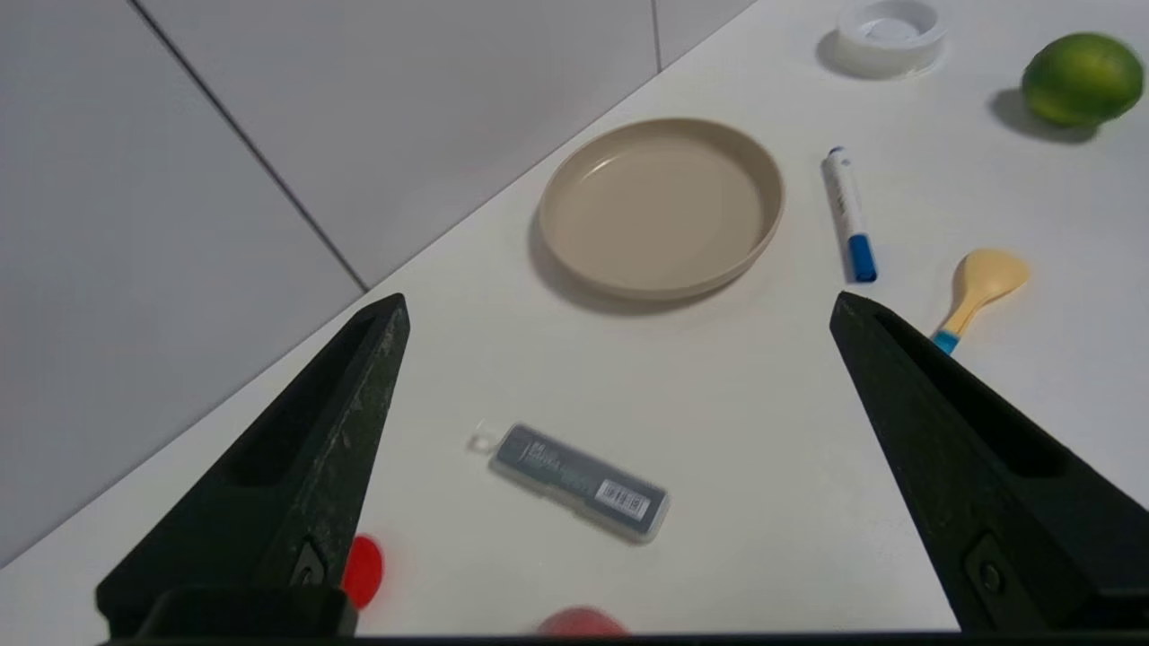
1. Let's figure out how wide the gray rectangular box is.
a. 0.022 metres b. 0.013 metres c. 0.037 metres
c
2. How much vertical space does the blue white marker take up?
0.019 metres
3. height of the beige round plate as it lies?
0.021 metres
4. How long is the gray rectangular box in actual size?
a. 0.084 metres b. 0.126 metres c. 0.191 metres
b
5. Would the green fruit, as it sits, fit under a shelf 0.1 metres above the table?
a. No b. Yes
b
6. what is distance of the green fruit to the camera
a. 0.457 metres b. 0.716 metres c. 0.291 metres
a
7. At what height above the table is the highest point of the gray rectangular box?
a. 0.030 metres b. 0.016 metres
b
